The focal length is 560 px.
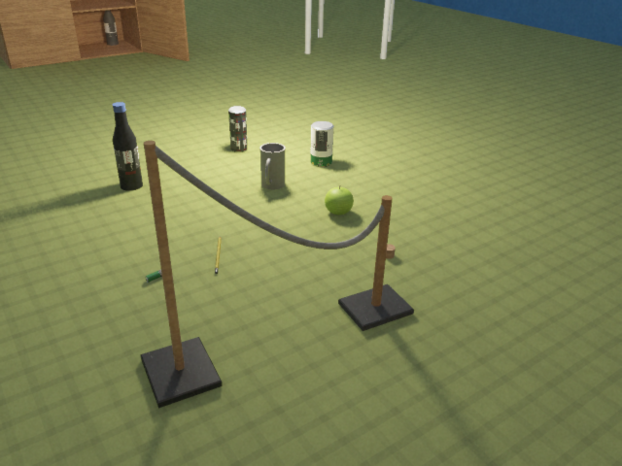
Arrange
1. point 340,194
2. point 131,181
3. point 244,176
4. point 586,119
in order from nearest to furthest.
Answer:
point 340,194 < point 131,181 < point 244,176 < point 586,119

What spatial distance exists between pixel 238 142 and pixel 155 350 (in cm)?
90.0

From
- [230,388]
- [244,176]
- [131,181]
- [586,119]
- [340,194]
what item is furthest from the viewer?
[586,119]

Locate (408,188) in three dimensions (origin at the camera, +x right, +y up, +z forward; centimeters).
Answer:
(27.2, 12.3, 157.2)

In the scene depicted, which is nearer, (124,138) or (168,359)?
(168,359)

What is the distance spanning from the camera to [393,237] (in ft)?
4.428

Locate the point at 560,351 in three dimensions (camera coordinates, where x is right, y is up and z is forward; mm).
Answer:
(452, -216, 1023)

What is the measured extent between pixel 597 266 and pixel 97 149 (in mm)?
1432

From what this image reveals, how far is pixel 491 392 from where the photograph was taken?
93.6cm

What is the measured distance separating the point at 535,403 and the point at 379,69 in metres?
1.990

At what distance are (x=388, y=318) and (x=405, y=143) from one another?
3.025 ft

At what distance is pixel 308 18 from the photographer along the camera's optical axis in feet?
9.008

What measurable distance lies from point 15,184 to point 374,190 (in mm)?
983

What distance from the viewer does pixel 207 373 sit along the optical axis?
93.9cm

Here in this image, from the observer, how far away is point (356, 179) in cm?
161.7

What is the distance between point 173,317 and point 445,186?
0.956m

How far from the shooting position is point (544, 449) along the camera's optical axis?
84.3cm

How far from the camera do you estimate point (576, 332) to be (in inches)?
42.12

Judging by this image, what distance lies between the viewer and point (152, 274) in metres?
1.176

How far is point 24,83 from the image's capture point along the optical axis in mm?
2311

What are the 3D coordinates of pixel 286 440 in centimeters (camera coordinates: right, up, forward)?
(-3.7, -31.1, 84.7)

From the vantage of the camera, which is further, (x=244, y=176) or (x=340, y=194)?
(x=244, y=176)

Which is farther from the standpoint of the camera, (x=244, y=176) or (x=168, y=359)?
(x=244, y=176)
